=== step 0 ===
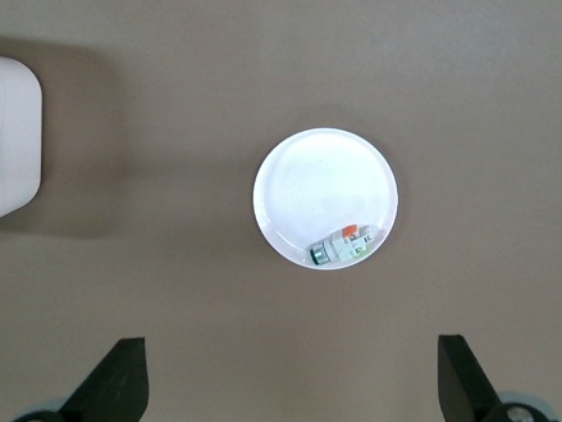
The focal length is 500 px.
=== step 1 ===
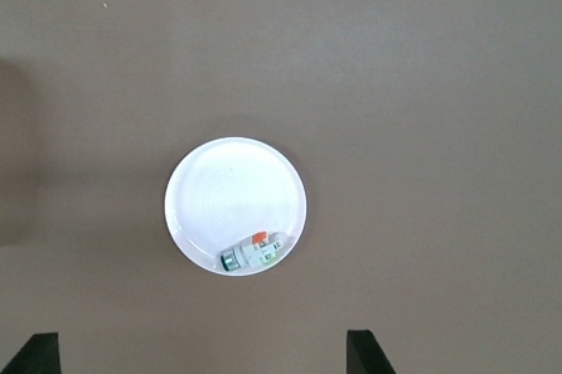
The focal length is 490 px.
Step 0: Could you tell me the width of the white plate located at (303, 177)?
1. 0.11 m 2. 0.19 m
2. 0.19 m

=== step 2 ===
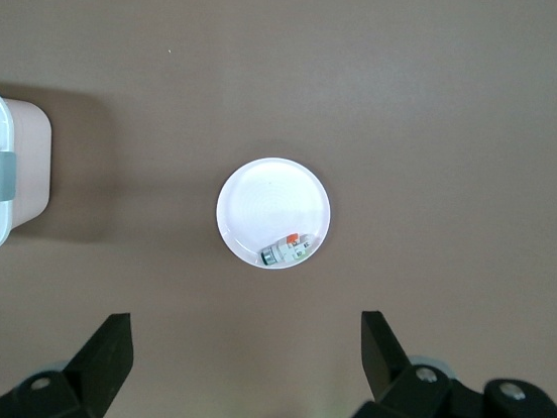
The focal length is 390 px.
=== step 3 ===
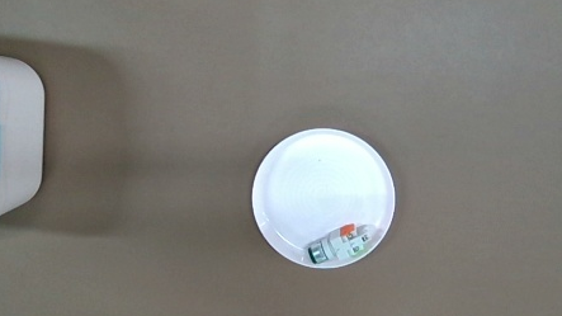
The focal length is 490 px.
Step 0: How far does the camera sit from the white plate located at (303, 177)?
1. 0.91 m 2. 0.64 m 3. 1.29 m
2. 0.64 m

